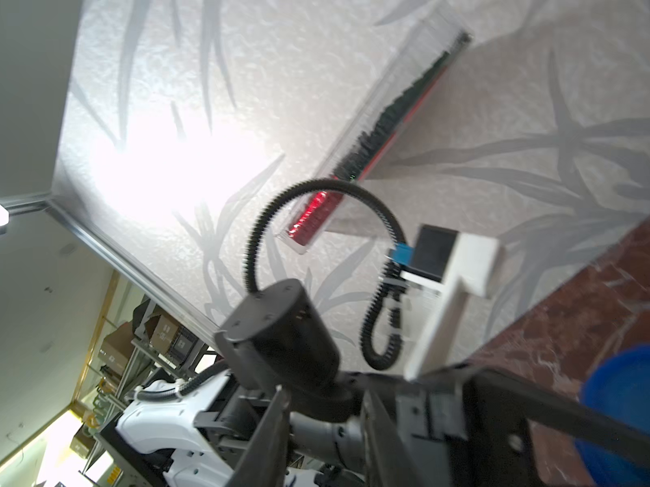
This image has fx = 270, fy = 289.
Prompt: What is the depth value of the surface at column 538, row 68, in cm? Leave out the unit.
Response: 39.6

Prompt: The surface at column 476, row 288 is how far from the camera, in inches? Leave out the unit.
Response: 5.9

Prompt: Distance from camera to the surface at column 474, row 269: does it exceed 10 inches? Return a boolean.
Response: false

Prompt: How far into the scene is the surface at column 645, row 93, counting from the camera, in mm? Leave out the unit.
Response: 377

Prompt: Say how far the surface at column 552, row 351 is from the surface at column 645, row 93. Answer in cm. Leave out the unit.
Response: 34.9

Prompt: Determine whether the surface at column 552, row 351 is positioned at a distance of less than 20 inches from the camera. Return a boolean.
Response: true

